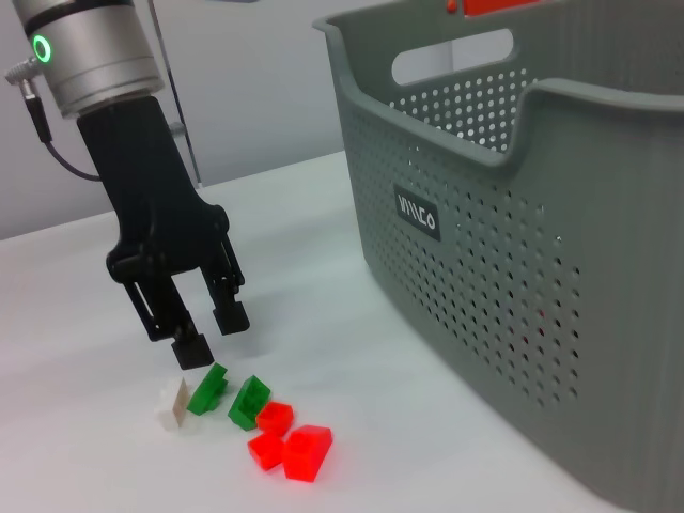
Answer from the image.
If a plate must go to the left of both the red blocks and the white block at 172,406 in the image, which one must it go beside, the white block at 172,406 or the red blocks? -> the white block
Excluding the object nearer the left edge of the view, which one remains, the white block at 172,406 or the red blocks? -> the red blocks
